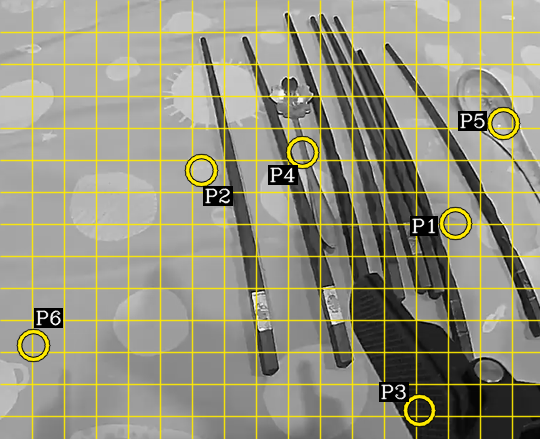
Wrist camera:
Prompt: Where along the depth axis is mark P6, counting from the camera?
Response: 185 millimeters

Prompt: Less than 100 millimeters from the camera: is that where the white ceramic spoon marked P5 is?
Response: no

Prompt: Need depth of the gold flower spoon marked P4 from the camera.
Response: 265 millimeters

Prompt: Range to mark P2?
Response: 249 millimeters

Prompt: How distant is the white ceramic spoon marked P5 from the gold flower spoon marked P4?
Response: 161 millimeters

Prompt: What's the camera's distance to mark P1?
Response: 249 millimeters

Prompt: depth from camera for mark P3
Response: 85 millimeters

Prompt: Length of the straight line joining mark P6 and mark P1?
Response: 238 millimeters

